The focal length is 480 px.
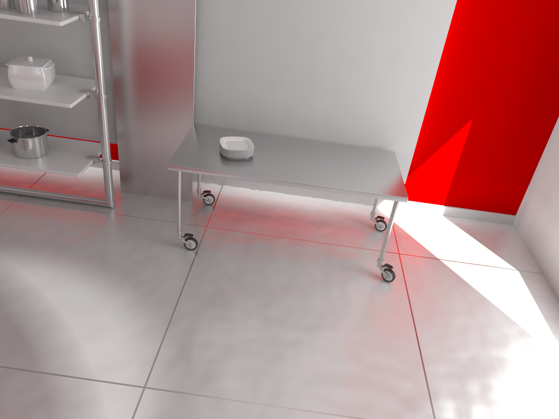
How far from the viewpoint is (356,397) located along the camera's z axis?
2.56 meters

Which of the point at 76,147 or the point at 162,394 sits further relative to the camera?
the point at 76,147

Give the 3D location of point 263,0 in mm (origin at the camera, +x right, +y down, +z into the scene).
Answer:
(-108, -1402, 3250)

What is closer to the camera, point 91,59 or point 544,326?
point 544,326

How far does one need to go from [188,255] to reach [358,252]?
1.28 m

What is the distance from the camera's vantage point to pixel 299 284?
329cm

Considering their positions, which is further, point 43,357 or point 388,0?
point 388,0

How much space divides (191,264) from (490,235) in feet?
8.27

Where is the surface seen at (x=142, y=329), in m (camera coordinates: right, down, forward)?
(-0.79, 0.69, 2.79)

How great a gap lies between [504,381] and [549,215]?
156 centimetres

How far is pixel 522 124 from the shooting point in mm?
3845

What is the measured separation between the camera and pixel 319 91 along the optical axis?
11.6ft

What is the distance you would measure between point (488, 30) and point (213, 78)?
2.03m

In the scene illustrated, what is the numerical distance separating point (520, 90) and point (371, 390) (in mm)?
2567

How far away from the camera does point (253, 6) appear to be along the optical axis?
10.7ft

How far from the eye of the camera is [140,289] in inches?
121

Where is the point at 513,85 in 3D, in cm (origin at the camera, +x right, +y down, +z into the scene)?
(179, -94, 369)

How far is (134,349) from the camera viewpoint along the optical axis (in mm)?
2664

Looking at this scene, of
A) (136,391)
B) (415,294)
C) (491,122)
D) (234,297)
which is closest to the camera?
(136,391)

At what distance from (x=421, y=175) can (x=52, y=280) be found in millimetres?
2961

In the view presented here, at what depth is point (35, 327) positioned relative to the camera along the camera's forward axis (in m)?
2.72

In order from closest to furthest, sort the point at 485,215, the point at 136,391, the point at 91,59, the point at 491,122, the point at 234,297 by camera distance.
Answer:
the point at 136,391, the point at 234,297, the point at 91,59, the point at 491,122, the point at 485,215

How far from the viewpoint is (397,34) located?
3.29 meters
